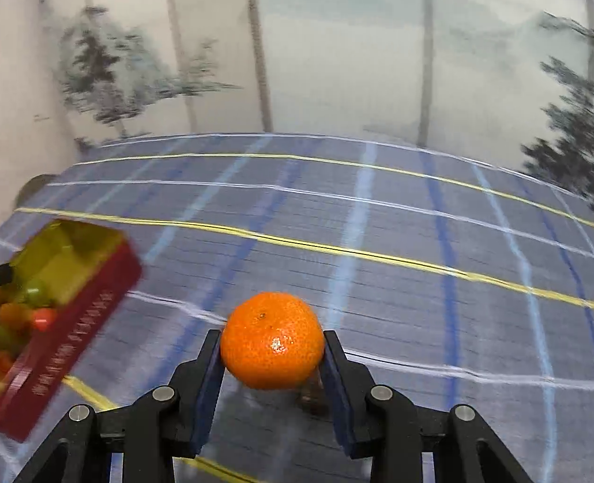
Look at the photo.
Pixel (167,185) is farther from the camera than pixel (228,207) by 0.065 m.
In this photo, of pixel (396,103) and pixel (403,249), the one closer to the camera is pixel (403,249).
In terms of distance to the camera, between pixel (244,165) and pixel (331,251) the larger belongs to pixel (244,165).
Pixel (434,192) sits 0.378 m from the camera.
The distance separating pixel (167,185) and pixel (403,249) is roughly 0.359 m.
